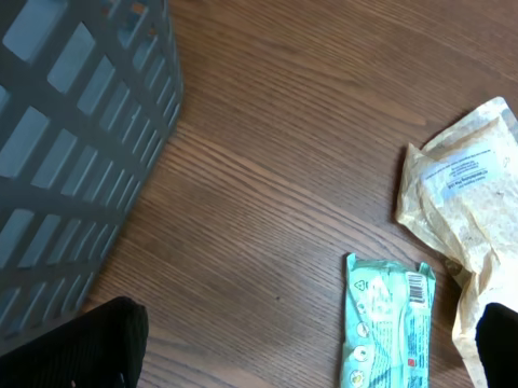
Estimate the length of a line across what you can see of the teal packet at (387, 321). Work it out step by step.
Real span ≈ 6.9 cm
Endpoints: (346, 320), (430, 324)
Span in pixels = √((430 - 346)² + (324 - 320)²) = 84 px
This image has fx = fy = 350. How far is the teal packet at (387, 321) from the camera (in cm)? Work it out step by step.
Distance = focal length × real span / span in pixels = 350 × 6.9 / 84 = 28.8 cm
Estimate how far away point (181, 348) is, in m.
0.290
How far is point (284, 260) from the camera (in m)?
0.312
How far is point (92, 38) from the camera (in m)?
0.143
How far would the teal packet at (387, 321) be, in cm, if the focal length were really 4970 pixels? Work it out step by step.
Distance = focal length × real span / span in pixels = 4970 × 6.9 / 84 = 408.2 cm
